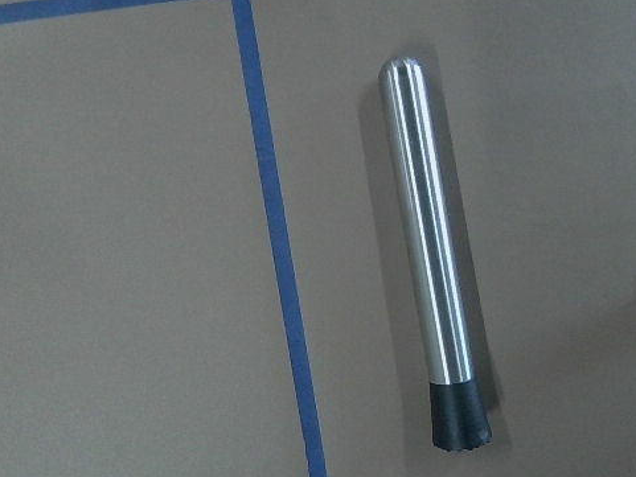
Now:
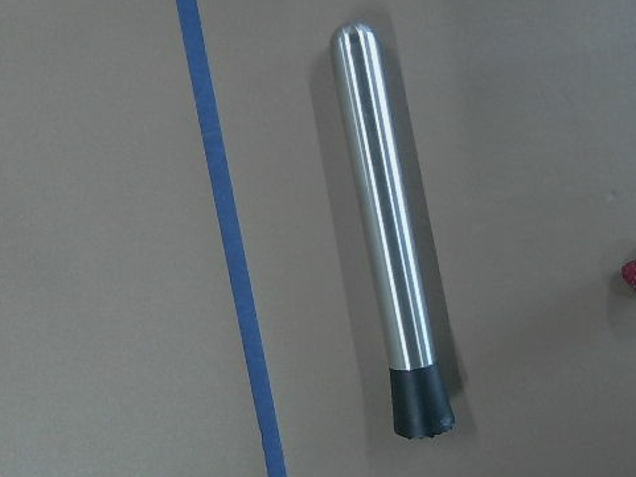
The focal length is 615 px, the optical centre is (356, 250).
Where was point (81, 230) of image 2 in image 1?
[143, 245]
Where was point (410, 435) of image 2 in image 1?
[449, 447]
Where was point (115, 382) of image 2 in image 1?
[170, 389]
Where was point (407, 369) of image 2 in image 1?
[447, 383]
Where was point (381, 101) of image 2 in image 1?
[426, 129]
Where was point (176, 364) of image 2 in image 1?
[227, 373]
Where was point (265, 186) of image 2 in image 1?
[314, 207]
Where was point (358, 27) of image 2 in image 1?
[406, 60]
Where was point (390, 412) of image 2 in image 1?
[429, 426]
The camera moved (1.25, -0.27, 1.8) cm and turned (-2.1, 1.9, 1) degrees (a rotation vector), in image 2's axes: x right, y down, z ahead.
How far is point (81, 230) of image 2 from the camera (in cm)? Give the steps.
Match in image 1: (143, 245)
Lens distortion: small
Without the rotation = (143, 245) rotated by (2.1, -1.9, -1) degrees = (119, 226)
Disparity in x = 119 - 81 = 38 px
Pixels from centre = 119 - 356 = -237 px
Depth = (focal length × move right - pixels from centre × move ahead) / disparity = (615 × 1.25 - (-237) × 1.8) / 38 = (768.75 - (-426.6)) / 38 = 1195.35 / 38 = 31.5 cm
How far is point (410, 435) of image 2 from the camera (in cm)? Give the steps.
Match in image 1: (449, 447)
Lens distortion: small
Without the rotation = (449, 447) rotated by (2.1, -1.9, -1) degrees = (431, 420)
Disparity in x = 431 - 410 = 21 px
Pixels from centre = 431 - 356 = 75 px
Depth = (focal length × move right - pixels from centre × move ahead) / disparity = (615 × 1.25 - 75 × 1.8) / 21 = (768.75 - 135) / 21 = 633.75 / 21 = 30.2 cm
